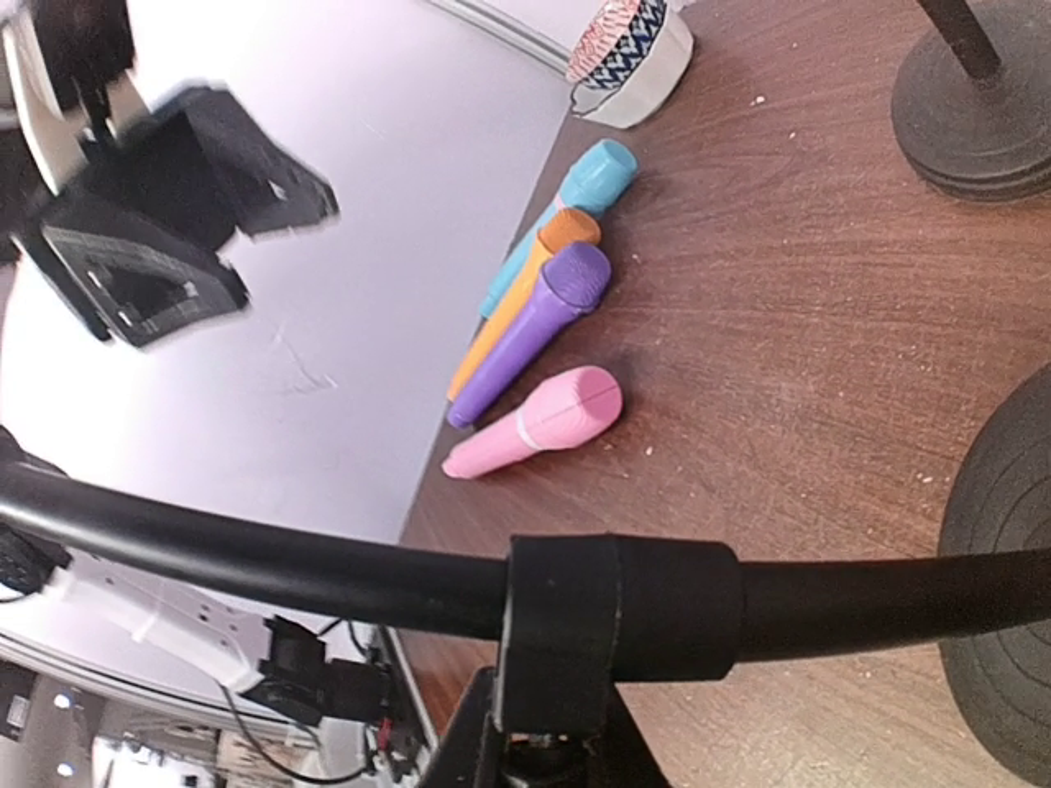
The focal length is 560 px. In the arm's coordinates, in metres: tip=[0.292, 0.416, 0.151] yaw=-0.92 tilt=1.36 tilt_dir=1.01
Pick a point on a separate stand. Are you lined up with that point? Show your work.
Separate stand: pixel (972, 89)
Going straight down, the gripper lands at: (890, 686)
Offset right in the picture ≈ 0.152 m
Offset up in the picture ≈ 0.170 m
Picture right, in the arm's axes = (cos(yaw), sin(yaw)) = (cos(-0.92), sin(-0.92)) = (0.606, -0.796)
Picture up, in the arm's axes = (-sin(yaw), cos(yaw)) = (0.796, 0.606)
Move = offset right * picture right + offset up * picture up = 0.152 * (0.606, -0.796) + 0.170 * (0.796, 0.606) = (0.227, -0.018) m
New position = tip + move = (0.292, 0.416) + (0.227, -0.018) = (0.519, 0.398) m
Distance to move = sqrt(0.227^2 + (-0.018)^2) = 0.228 m
Lined up (within 0.02 m)? 0.228 >= 0.02, so no
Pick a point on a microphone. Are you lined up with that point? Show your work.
Microphone: pixel (575, 279)
Going straight down, the gripper lands at: (890, 686)
Offset right in the picture ≈ -0.094 m
Offset up in the picture ≈ 0.293 m
Picture right, in the arm's axes = (cos(yaw), sin(yaw)) = (cos(-0.92), sin(-0.92)) = (0.606, -0.796)
Picture up, in the arm's axes = (-sin(yaw), cos(yaw)) = (0.796, 0.606)
Move = offset right * picture right + offset up * picture up = -0.094 * (0.606, -0.796) + 0.293 * (0.796, 0.606) = (0.176, 0.252) m
New position = tip + move = (0.292, 0.416) + (0.176, 0.252) = (0.468, 0.668) m
Distance to move = sqrt(0.176^2 + 0.252^2) = 0.307 m
Lined up (within 0.02 m)? 0.307 >= 0.02, so no
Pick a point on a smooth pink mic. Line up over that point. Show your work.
Smooth pink mic: pixel (575, 406)
Going straight down, the gripper lands at: (890, 686)
Offset right in the picture ≈ -0.104 m
Offset up in the picture ≈ 0.184 m
Picture right, in the arm's axes = (cos(yaw), sin(yaw)) = (cos(-0.92), sin(-0.92)) = (0.606, -0.796)
Picture up, in the arm's axes = (-sin(yaw), cos(yaw)) = (0.796, 0.606)
Move = offset right * picture right + offset up * picture up = -0.104 * (0.606, -0.796) + 0.184 * (0.796, 0.606) = (0.083, 0.194) m
New position = tip + move = (0.292, 0.416) + (0.083, 0.194) = (0.375, 0.610) m
Distance to move = sqrt(0.083^2 + 0.194^2) = 0.211 m
Lined up before moving (within 0.02 m)? 0.211 >= 0.02, so no
